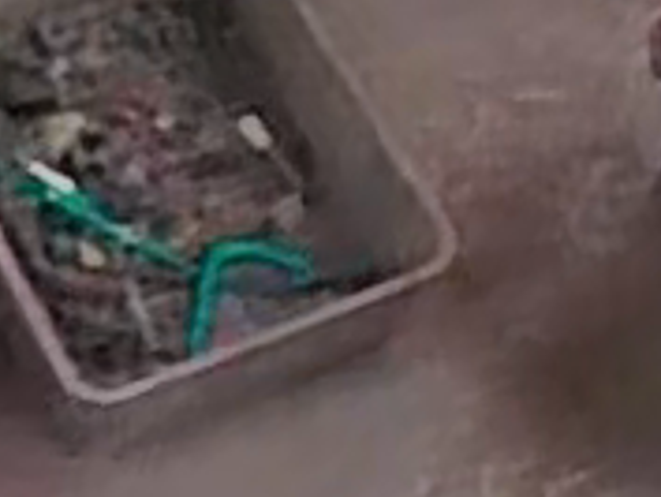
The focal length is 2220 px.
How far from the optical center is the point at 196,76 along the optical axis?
5.121ft

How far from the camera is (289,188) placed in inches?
60.72

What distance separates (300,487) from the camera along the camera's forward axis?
4.779 ft

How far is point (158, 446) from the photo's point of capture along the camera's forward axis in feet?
4.76

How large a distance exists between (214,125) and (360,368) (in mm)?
205

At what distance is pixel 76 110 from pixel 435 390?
1.030 ft

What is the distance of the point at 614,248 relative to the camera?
1.59m

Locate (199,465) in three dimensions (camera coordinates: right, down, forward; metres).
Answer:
(-0.086, 0.142, 1.454)

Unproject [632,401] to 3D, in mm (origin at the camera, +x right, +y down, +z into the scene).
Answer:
(206, 105, 1525)

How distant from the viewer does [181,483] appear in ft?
4.74

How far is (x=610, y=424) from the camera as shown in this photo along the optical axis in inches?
59.59

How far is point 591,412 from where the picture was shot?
1.52 m

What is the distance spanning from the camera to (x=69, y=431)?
4.719 ft

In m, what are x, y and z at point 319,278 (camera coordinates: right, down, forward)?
(-0.008, 0.020, 1.514)
